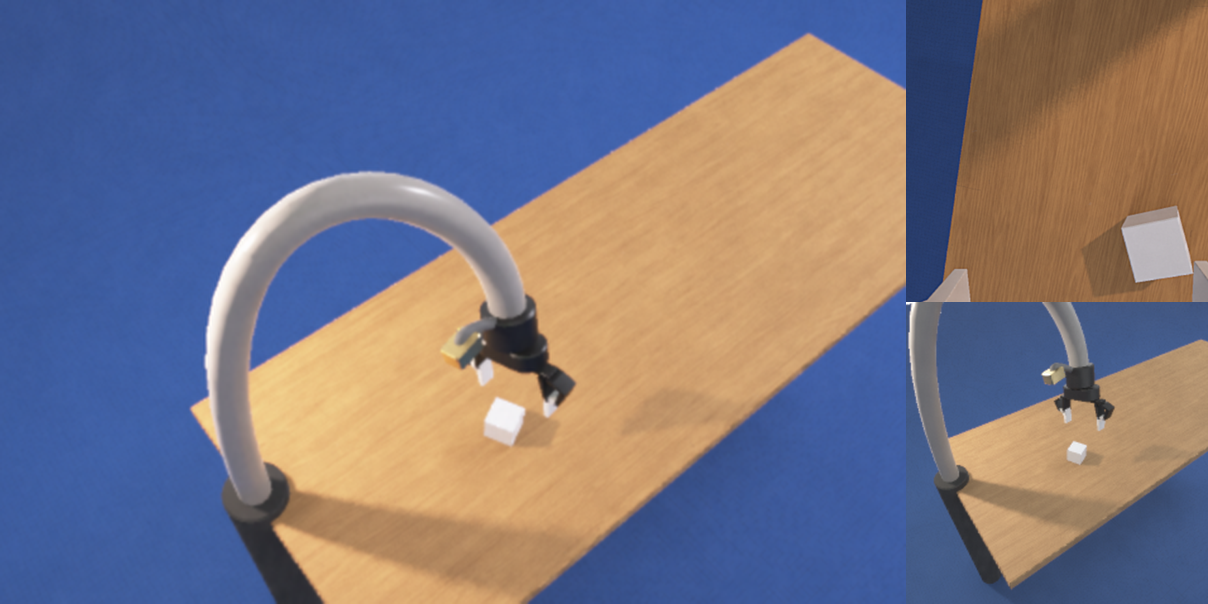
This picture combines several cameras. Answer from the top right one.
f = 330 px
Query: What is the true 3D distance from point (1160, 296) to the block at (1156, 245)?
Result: 7.3cm
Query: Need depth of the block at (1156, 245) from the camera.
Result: 23.3cm
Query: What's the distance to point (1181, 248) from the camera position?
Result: 22.8cm
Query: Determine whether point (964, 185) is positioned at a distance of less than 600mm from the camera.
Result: yep
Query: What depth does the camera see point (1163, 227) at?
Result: 23.1cm
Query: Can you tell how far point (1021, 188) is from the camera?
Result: 31.4cm
